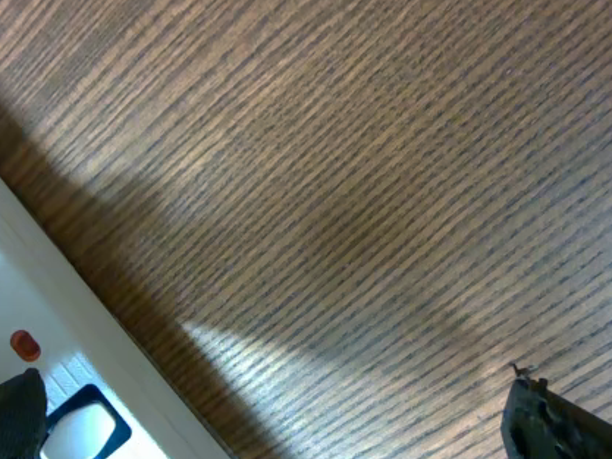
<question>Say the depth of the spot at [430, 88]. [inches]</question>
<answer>approximately 3.9 inches</answer>
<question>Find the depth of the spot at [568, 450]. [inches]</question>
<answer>approximately 3.1 inches</answer>
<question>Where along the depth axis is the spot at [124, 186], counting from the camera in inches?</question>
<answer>approximately 4.5 inches</answer>
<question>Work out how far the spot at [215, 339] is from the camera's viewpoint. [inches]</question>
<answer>approximately 4.6 inches</answer>
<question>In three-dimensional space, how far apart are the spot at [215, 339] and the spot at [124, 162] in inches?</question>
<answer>approximately 1.9 inches</answer>
